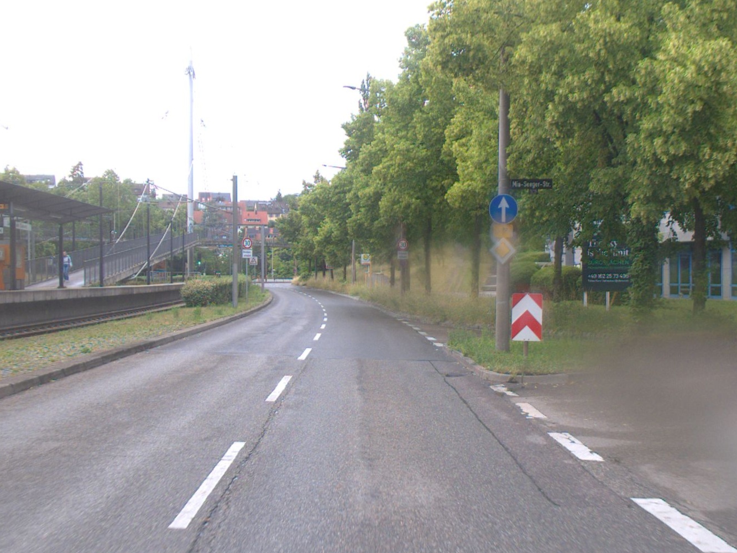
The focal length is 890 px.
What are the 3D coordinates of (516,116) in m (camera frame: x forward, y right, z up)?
(17.37, 2.89, 2.97)

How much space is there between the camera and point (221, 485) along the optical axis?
6913 millimetres

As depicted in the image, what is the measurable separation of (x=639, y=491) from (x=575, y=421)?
3.73 metres

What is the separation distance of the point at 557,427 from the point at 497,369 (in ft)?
16.0

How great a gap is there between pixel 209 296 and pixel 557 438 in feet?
104

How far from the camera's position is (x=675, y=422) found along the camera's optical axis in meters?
10.7

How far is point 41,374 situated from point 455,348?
33.6 ft

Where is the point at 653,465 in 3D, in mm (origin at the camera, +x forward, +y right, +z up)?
(8170, 2623, -1662)

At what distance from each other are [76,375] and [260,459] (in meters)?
6.83

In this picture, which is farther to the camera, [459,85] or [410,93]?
[410,93]

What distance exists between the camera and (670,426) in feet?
34.2

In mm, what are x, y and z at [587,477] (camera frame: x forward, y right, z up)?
(7635, 1883, -1648)

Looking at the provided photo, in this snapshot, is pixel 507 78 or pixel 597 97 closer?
pixel 597 97

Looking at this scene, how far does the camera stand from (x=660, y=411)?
11602mm

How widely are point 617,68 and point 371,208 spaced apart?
95.9 feet

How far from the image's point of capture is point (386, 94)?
43611 millimetres

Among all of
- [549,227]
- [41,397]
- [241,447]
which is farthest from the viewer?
[549,227]

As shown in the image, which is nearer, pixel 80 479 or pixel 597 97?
pixel 80 479

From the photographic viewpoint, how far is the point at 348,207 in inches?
2041

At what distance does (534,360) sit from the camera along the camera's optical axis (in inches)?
650

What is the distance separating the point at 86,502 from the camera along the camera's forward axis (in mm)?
6238

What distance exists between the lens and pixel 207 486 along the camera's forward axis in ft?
22.4

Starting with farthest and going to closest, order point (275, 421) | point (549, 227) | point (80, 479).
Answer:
point (549, 227), point (275, 421), point (80, 479)
